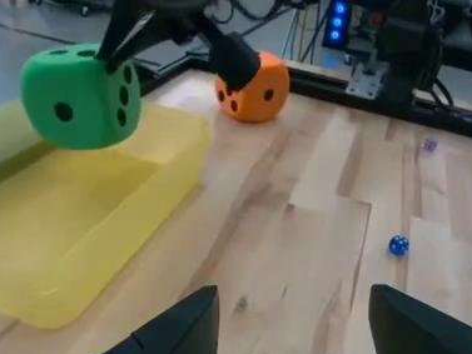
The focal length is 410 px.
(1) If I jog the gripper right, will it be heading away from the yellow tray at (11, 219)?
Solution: yes
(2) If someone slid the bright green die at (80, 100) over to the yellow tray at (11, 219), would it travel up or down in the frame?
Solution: down
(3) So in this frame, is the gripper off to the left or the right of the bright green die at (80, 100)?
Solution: right
